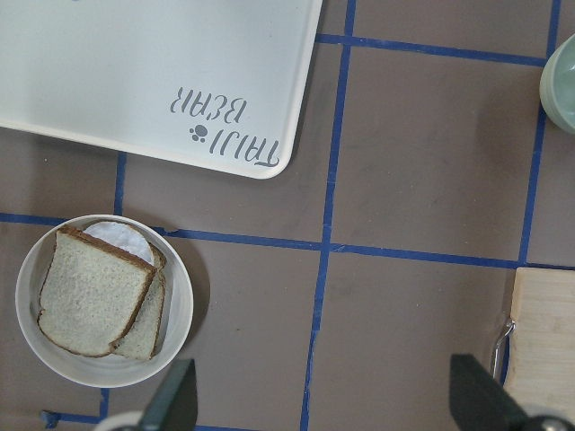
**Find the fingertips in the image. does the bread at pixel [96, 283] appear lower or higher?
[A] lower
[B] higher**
[B]

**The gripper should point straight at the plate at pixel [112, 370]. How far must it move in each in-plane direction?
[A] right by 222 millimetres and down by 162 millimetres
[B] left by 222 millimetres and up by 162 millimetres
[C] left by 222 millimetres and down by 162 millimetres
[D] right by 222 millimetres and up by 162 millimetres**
[C]

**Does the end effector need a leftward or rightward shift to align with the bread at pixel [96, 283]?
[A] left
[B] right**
[A]

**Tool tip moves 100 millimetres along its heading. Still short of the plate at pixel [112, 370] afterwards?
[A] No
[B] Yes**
[B]

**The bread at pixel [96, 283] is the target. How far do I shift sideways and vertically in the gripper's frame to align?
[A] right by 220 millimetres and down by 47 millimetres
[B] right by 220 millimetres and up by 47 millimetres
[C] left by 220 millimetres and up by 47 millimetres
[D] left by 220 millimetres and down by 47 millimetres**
[D]

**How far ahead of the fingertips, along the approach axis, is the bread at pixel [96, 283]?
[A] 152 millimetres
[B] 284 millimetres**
[B]

